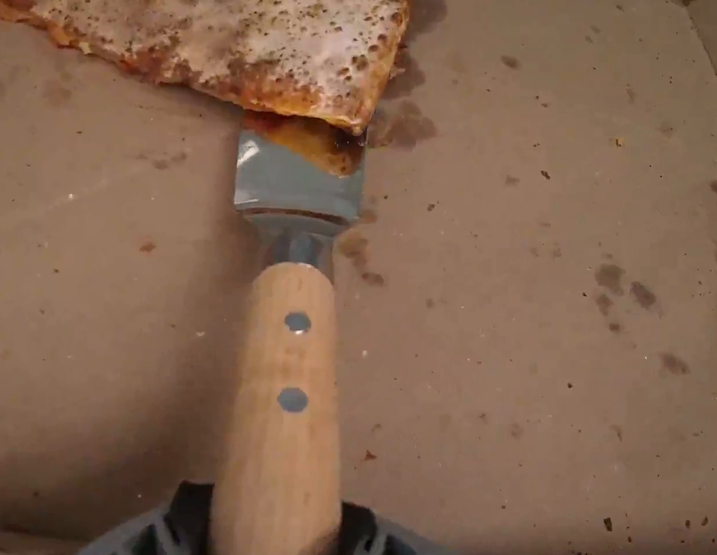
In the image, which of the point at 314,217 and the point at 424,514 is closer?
the point at 424,514

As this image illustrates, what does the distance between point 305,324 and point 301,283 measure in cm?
1.9

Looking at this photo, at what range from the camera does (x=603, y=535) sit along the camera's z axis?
0.194 metres

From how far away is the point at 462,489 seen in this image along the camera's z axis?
0.185 meters

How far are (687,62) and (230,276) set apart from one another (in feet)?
1.061

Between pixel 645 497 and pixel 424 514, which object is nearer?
pixel 424 514

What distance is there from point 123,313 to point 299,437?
0.321 ft

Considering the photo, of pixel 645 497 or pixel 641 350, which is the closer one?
pixel 645 497

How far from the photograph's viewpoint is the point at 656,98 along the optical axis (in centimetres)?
32.3

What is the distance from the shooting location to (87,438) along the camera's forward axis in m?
0.155

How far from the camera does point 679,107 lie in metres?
0.327

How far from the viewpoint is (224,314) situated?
188 mm

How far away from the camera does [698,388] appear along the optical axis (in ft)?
0.781

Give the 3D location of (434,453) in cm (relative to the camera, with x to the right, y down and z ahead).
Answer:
(2.7, 5.9, 18.8)

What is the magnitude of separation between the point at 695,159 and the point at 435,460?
23.2 cm

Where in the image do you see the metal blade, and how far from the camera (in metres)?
(296,177), 0.204 metres

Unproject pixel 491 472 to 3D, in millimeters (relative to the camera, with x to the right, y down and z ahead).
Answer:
(47, 66, 191)

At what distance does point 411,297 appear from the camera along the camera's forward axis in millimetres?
214
